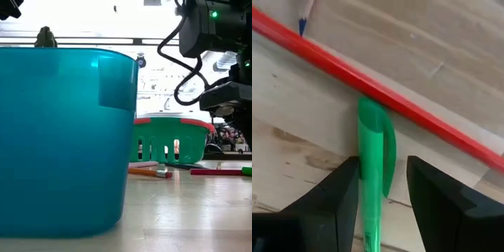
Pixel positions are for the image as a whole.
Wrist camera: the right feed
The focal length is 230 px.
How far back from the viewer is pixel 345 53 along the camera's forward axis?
9.4cm

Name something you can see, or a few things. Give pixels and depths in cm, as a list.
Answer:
- green pen (374, 168): 11.0 cm
- red pencil (367, 87): 9.8 cm

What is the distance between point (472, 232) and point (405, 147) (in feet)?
0.196

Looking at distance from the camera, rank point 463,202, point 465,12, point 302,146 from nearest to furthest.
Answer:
point 463,202 < point 465,12 < point 302,146

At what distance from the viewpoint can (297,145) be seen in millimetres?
110

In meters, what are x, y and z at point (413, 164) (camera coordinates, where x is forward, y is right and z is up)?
(0.096, 0.015, -0.016)

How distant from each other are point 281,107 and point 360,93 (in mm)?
37

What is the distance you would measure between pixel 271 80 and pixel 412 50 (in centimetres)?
6.2

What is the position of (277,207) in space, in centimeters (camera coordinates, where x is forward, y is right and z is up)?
(12.5, -5.7, -4.6)

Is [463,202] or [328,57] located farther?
[328,57]

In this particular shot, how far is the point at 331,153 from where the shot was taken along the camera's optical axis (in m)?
0.112

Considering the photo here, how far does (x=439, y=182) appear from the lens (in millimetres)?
78

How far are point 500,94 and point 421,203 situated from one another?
0.060 metres

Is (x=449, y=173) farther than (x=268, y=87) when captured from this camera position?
Yes

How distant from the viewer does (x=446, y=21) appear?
0.091 metres

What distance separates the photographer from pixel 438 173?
8.6 cm

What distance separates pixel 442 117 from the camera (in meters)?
0.107

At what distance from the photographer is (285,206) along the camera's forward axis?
12.5 centimetres
